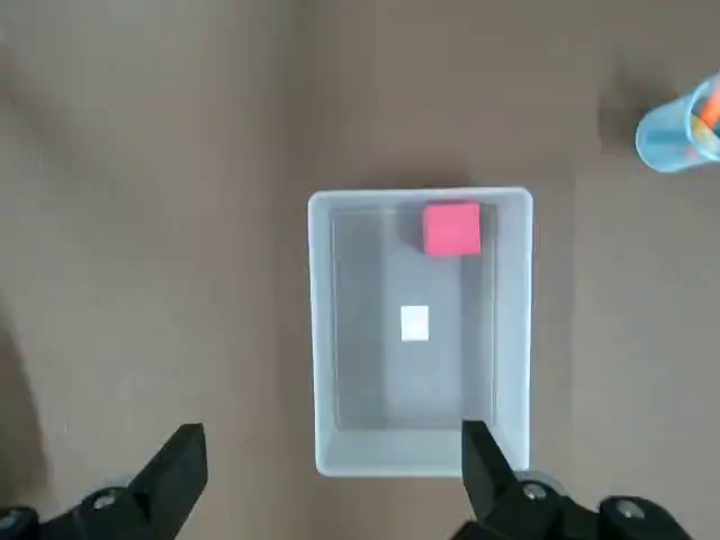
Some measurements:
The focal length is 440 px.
Question: What depth would a depth sensor at the camera report for point (x=183, y=172)?
Answer: 573 mm

Question: please estimate depth for point (x=102, y=96)
Answer: 570 mm

Question: Range to point (x=560, y=415)?
Answer: 575 mm

Question: In the actual world, point (x=183, y=172) is how far from point (x=556, y=449)?
Answer: 618 mm

Question: Point (x=102, y=96) from point (x=186, y=503), distance?
Answer: 610 mm

Question: What depth does the camera see point (x=395, y=179) at?
Answer: 561 mm

